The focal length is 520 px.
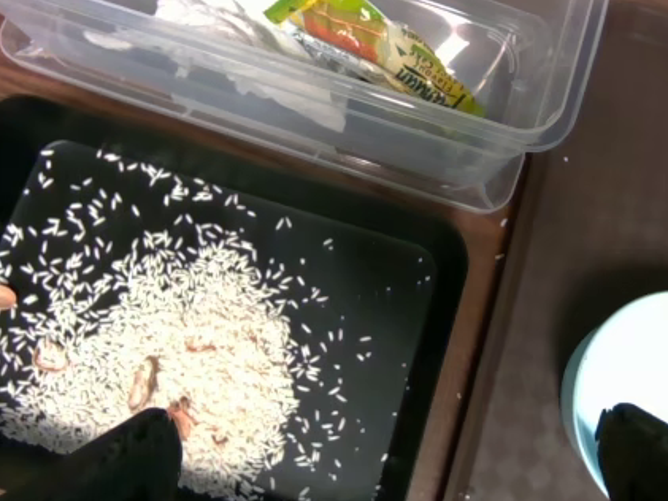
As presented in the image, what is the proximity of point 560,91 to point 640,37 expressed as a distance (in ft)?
0.562

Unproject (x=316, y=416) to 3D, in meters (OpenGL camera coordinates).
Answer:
(-0.009, -0.093, -0.290)

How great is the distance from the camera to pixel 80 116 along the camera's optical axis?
31.1 centimetres

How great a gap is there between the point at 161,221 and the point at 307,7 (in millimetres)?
152

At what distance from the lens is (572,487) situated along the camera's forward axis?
0.277 metres

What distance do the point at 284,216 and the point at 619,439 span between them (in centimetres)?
24.9

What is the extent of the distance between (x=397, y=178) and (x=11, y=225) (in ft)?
0.750

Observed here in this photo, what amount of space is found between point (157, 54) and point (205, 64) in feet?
0.104

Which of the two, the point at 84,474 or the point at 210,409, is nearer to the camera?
the point at 84,474

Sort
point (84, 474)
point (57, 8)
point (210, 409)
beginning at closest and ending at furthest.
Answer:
1. point (84, 474)
2. point (57, 8)
3. point (210, 409)

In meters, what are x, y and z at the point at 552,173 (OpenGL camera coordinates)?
(0.138, 0.049, -0.312)

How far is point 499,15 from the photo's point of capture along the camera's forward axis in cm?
33.0

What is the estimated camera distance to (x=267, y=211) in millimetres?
315

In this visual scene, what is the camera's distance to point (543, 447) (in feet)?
0.924

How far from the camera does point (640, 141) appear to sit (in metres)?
0.315

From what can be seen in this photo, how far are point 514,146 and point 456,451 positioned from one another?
17.1cm

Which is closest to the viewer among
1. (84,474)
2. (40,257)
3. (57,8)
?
(84,474)

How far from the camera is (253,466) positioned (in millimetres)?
286

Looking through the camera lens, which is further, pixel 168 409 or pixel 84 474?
pixel 168 409

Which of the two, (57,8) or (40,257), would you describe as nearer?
(57,8)

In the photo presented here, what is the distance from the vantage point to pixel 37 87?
0.339 meters

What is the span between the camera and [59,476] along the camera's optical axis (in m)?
0.073

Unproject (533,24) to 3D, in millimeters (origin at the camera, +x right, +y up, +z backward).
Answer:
(132, 150, -328)
